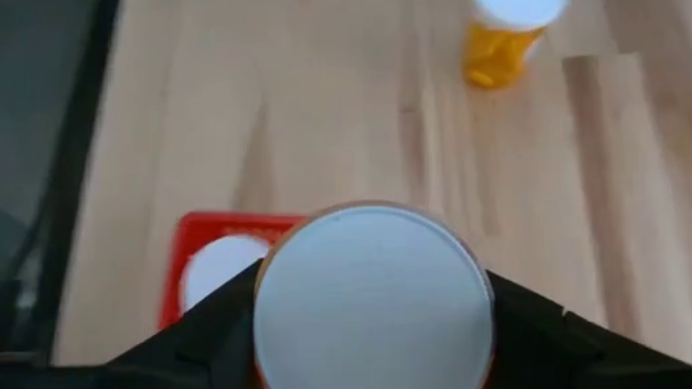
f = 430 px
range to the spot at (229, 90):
29.4 cm
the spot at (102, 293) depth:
25.8 cm
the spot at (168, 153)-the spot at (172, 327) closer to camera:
the spot at (172, 327)
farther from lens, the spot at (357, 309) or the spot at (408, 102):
the spot at (408, 102)
